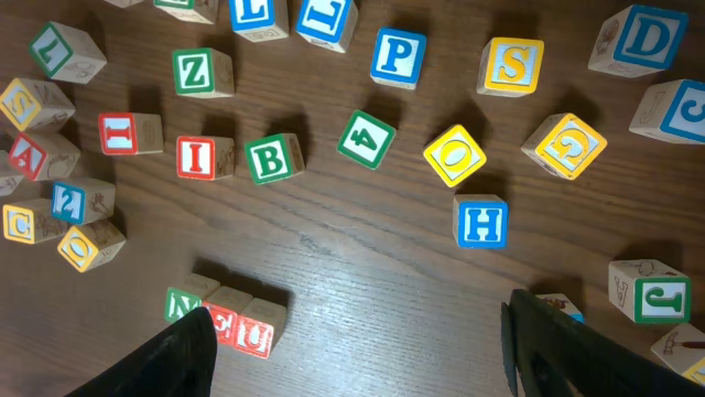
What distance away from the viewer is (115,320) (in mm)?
331

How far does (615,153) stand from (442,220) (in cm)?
12.1

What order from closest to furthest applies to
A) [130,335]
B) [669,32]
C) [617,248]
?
1. [669,32]
2. [617,248]
3. [130,335]

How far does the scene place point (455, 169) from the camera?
22.6cm

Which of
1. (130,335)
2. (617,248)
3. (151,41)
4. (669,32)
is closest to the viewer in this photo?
(669,32)

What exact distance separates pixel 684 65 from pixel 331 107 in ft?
0.74

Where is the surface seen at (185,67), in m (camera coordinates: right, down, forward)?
(-0.113, -0.089, 0.246)

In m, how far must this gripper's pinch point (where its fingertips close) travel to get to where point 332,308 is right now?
0.20

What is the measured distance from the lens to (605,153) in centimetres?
23.7

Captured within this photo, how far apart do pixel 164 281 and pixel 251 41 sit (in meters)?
0.22

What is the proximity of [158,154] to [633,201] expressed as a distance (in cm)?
35.7

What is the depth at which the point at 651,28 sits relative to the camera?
195mm

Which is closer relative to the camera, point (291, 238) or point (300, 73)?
point (300, 73)

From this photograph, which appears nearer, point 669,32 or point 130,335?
point 669,32

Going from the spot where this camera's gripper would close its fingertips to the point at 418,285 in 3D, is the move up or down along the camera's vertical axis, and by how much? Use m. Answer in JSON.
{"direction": "down", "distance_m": 0.033}

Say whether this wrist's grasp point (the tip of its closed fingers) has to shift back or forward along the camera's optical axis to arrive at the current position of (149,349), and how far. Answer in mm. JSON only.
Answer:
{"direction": "back", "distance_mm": 24}

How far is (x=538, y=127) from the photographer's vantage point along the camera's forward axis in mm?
241

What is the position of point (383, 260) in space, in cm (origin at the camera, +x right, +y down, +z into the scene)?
(2.7, 4.9, 27.6)

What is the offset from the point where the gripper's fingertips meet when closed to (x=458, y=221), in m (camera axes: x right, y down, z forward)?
(0.071, -0.019, 0.137)

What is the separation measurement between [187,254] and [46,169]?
0.13 metres

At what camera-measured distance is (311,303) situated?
29.3cm

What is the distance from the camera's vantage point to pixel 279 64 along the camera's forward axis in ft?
0.87

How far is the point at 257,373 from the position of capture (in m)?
0.32

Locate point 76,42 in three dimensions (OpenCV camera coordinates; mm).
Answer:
(-206, -116, 267)

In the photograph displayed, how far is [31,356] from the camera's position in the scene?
14.05 inches

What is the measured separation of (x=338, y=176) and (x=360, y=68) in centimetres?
8.0

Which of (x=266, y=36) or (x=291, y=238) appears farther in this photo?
(x=291, y=238)
